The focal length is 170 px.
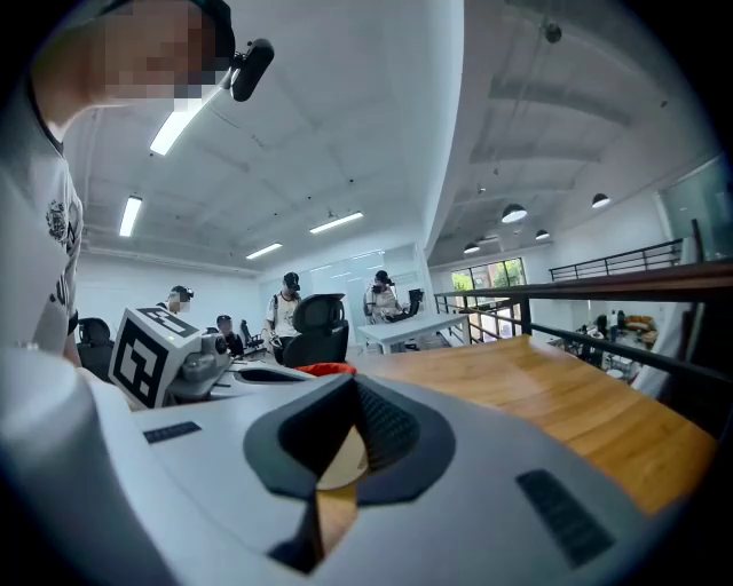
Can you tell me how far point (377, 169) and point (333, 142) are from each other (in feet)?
3.535

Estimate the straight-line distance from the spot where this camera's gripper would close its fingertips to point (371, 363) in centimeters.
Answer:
81.6

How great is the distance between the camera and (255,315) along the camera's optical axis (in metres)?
5.217

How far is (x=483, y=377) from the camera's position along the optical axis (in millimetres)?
452

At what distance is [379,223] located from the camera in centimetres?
427.3

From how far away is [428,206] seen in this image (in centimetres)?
251.0

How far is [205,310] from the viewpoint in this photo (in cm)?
372.3

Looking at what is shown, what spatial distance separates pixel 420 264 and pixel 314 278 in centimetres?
287.9

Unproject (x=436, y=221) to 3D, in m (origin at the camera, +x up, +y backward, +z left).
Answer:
(1.110, -2.436, -1.245)

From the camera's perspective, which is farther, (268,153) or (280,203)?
(280,203)

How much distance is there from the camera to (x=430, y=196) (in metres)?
2.222

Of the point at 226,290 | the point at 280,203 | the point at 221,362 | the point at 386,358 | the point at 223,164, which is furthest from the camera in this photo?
the point at 226,290

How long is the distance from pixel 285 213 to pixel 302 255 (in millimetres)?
1366

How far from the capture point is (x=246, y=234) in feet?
14.324

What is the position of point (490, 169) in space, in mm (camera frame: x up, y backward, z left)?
(2593, -2644, -2823)

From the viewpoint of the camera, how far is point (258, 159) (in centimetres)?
225.5

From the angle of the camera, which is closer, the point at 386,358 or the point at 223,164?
the point at 386,358

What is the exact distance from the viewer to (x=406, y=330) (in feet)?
4.993

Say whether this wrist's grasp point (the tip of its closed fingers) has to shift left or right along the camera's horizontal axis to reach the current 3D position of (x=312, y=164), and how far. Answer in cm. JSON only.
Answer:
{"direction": "left", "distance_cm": 80.0}

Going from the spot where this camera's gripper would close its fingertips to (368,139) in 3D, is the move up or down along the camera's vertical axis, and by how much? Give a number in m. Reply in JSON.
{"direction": "up", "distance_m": 2.593}

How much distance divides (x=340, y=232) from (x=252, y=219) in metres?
2.337

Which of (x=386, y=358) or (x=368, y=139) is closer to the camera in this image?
(x=386, y=358)

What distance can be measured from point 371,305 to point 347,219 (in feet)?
6.298

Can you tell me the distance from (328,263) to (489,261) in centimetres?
532.3

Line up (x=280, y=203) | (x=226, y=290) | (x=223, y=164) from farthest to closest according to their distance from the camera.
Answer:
(x=226, y=290) → (x=280, y=203) → (x=223, y=164)

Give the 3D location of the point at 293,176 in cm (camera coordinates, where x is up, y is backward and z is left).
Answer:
(224.3, -287.1, 121.2)

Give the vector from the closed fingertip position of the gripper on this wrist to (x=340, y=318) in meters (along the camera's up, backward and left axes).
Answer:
(-0.072, -0.718, 0.070)
